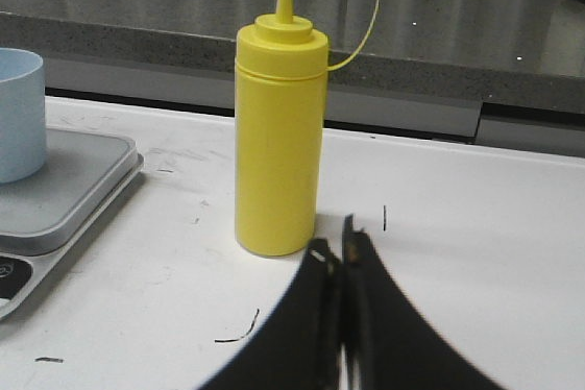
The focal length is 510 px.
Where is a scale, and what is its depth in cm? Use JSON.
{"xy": [49, 209], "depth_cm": 35.9}
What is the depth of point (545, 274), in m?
0.401
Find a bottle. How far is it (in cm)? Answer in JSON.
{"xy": [282, 69], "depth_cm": 31.4}
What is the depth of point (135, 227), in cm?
40.6
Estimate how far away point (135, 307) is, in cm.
33.5
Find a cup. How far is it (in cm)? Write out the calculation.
Position in the image: (15, 66)
Opposite edges: (23, 50), (23, 177)
Apparent span = 177 - 50 = 127 px
Physical span ~ 9.5 cm
Depth = focal length * physical span / apparent span = 510 * 9.5 / 127 = 38.1 cm
